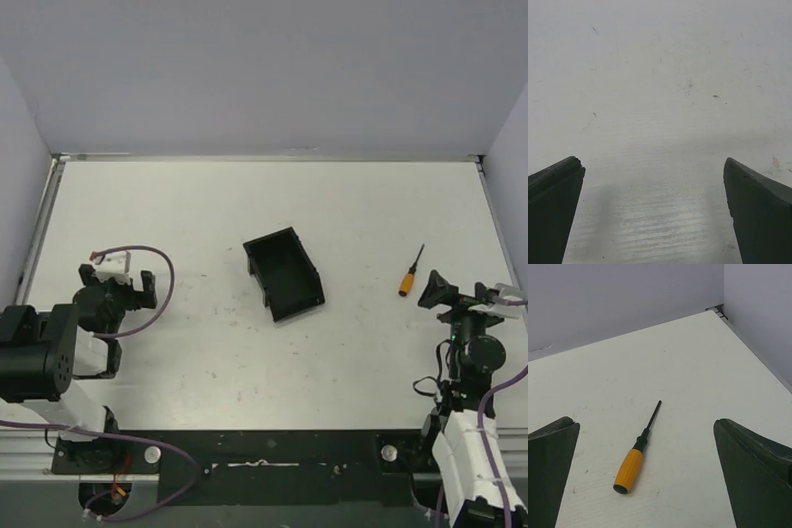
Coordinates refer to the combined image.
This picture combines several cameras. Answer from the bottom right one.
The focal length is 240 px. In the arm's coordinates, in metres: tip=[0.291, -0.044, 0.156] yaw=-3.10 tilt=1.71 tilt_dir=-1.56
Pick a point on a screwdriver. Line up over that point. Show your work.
Screwdriver: pixel (638, 449)
Where the gripper would land: (678, 520)
Gap right in the picture ≈ -0.043 m
Gap up in the picture ≈ 0.089 m
Picture right, in the arm's axes = (cos(yaw), sin(yaw)) = (cos(-3.10), sin(-3.10)) = (-0.999, -0.042)
Picture up, in the arm's axes = (-sin(yaw), cos(yaw)) = (0.042, -0.999)
Move = gap right × picture right + gap up × picture up = -0.043 × (-0.999, -0.042) + 0.089 × (0.042, -0.999) = (0.047, -0.087) m
New position = tip + move = (0.291, -0.044) + (0.047, -0.087) = (0.338, -0.131) m
Distance to move = √(0.047² + (-0.087)²) = 0.099 m
Lined up already (within 0.02 m)? 0.099 ≥ 0.02, so no
